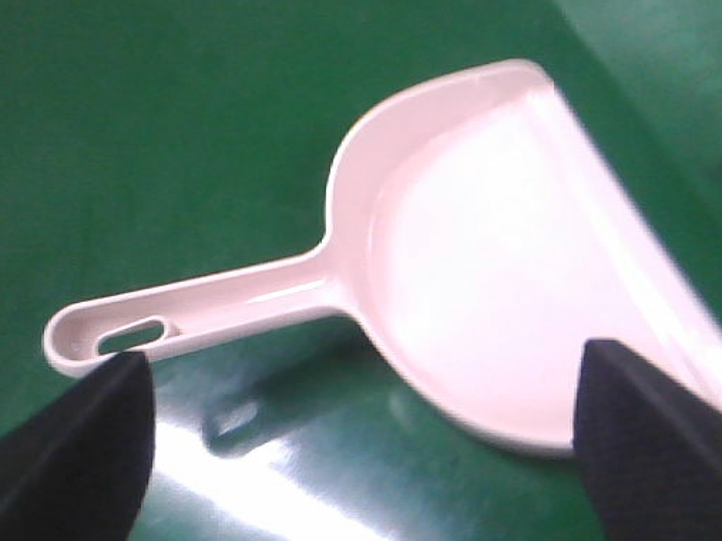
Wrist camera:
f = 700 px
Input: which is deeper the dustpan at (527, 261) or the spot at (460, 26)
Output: The spot at (460, 26)
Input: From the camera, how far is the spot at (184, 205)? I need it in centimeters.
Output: About 42.9 cm
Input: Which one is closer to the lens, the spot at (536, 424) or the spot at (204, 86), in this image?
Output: The spot at (536, 424)
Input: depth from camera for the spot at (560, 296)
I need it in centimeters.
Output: About 36.8 cm
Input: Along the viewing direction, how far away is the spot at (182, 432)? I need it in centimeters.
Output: About 36.6 cm
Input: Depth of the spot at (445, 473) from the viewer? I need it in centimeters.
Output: About 33.9 cm
